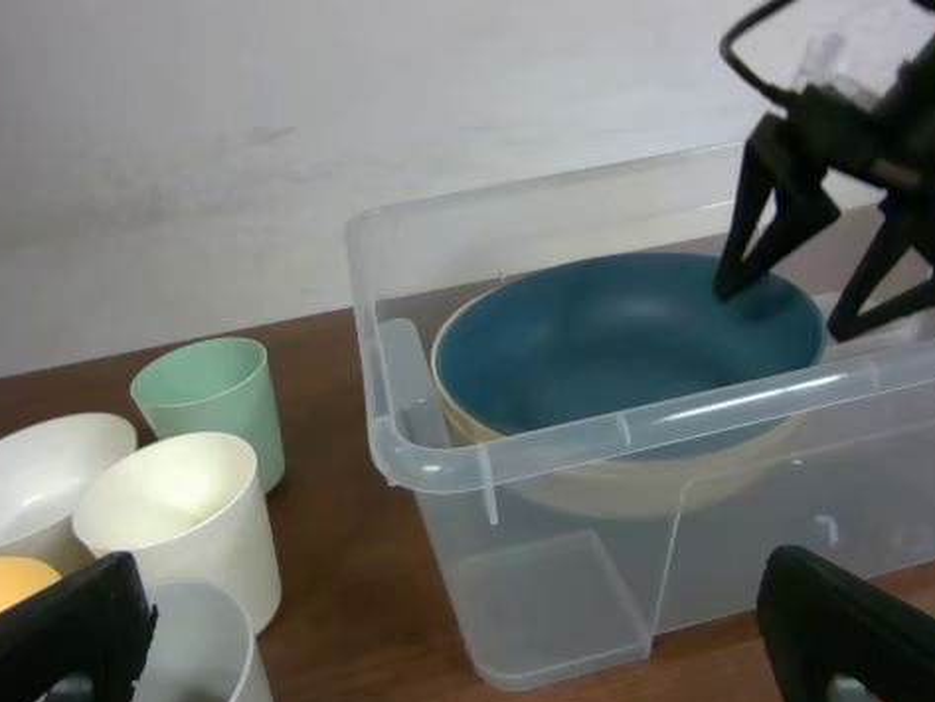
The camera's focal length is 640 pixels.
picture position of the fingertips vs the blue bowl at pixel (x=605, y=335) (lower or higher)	lower
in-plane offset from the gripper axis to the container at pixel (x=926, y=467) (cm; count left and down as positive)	[-18, 8]
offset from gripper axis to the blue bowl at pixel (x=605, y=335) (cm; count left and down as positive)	[-10, 10]
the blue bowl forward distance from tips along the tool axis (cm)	32
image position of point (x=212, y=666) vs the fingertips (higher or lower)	lower
